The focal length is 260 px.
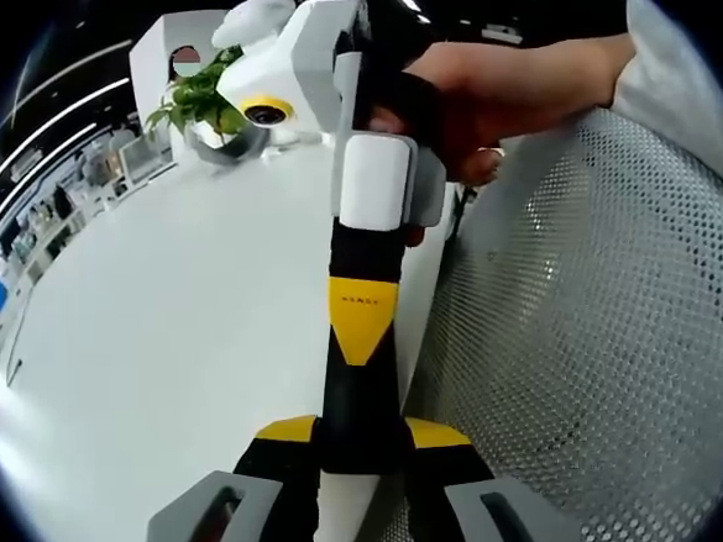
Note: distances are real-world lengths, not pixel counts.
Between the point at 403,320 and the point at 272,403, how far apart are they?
0.096 metres

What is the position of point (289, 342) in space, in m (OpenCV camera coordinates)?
(-0.046, 0.045, 0.158)

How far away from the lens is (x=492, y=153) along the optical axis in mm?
105

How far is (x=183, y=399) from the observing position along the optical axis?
126mm

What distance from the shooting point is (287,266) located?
8.47 inches

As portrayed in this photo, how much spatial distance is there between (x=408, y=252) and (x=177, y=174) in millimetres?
718

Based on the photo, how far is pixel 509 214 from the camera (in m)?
0.152

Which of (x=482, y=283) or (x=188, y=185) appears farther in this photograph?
(x=188, y=185)

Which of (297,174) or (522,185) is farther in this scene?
(297,174)

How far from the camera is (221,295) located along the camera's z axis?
19.5 cm

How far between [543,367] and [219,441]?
0.562ft

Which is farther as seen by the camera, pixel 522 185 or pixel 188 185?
pixel 188 185

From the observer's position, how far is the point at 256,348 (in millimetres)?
155

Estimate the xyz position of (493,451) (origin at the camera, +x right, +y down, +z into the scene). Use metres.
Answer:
(0.062, 0.083, 0.089)

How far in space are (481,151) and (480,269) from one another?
88 mm

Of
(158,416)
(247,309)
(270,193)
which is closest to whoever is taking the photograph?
(158,416)

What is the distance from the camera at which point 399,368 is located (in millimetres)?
140

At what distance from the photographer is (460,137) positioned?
0.101 meters

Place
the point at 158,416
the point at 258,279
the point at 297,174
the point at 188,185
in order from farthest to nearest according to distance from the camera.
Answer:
the point at 188,185, the point at 297,174, the point at 258,279, the point at 158,416

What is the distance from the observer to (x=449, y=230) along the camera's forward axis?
237mm

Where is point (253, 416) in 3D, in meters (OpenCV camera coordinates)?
(-0.061, 0.080, 0.121)

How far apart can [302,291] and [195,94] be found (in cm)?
58.2

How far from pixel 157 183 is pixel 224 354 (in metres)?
0.736
